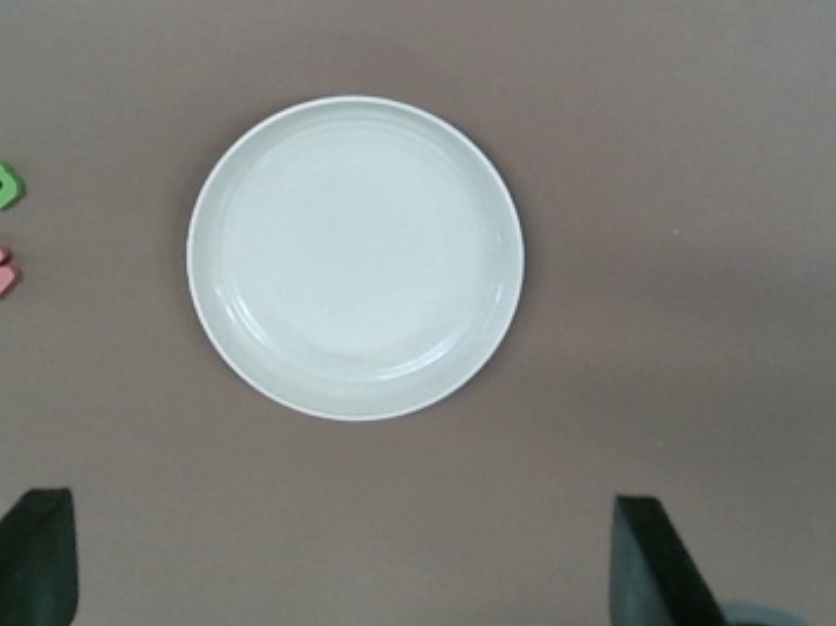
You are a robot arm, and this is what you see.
(1) Tell me if the tool tip is pointed at the beige plate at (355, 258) with no more than 0.9 inches of miss. Reply YES or NO.
Solution: NO
(2) What's the forward offset of the beige plate from the fingertips along the tool axis? Don't use digits.
Solution: sixteen inches
